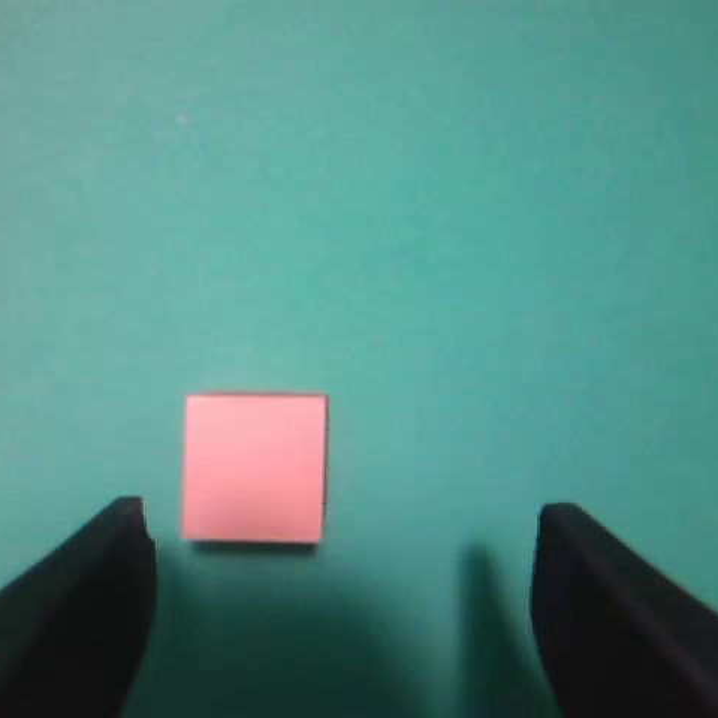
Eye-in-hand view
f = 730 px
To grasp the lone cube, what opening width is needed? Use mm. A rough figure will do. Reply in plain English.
To fit around the lone cube, the fingers should spread 30 mm.

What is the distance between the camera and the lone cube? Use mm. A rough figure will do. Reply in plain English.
The lone cube lies at roughly 158 mm from the camera.

